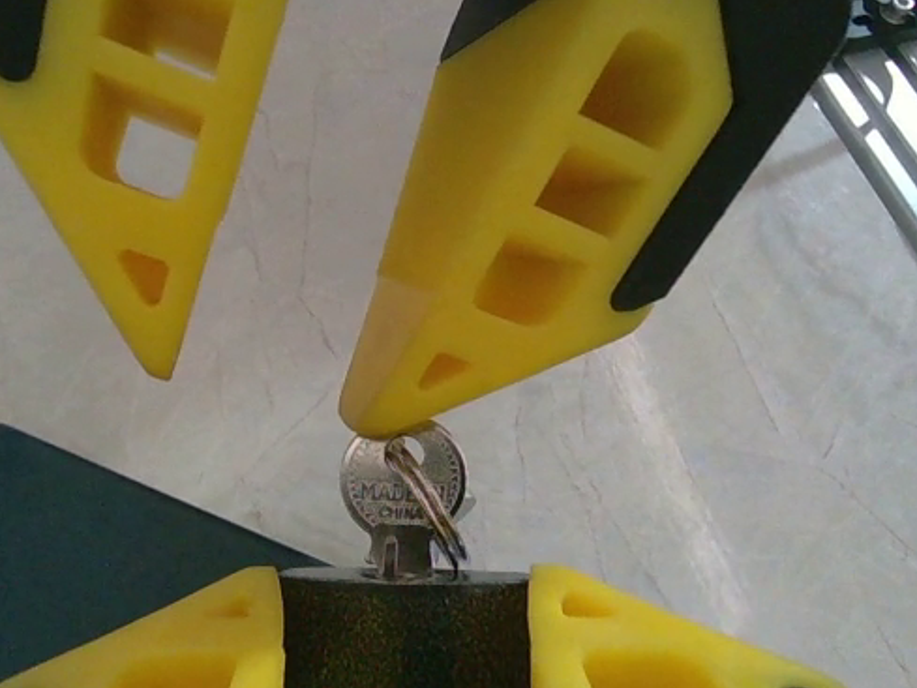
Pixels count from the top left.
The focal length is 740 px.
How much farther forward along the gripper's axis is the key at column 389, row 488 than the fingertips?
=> 0.8cm
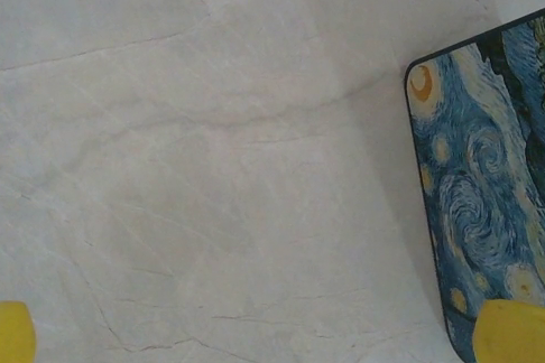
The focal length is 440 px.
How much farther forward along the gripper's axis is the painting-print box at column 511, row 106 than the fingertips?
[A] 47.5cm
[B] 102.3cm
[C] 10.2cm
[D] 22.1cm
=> [C]
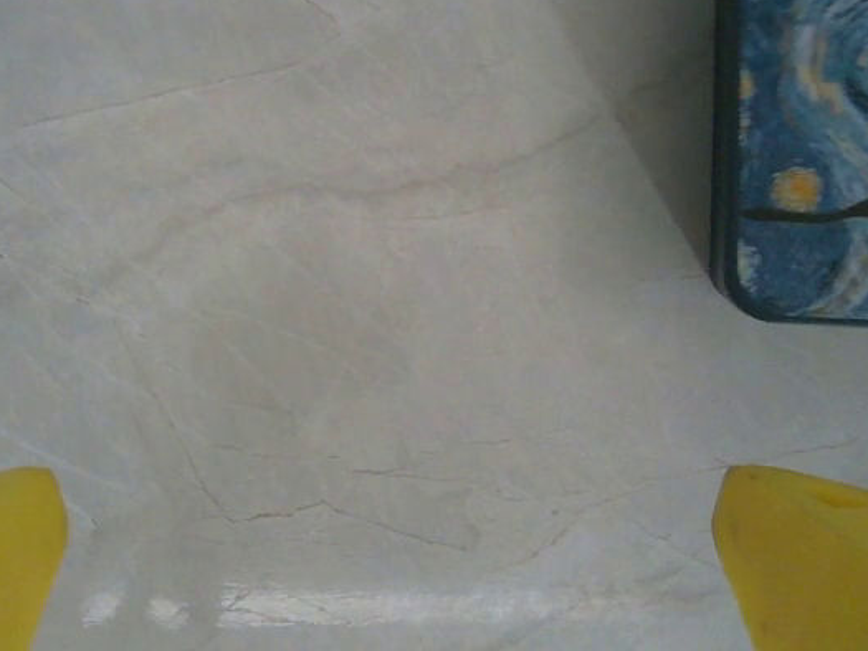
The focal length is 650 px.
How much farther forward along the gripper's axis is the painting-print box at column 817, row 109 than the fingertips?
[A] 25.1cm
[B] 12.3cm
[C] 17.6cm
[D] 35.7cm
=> [B]
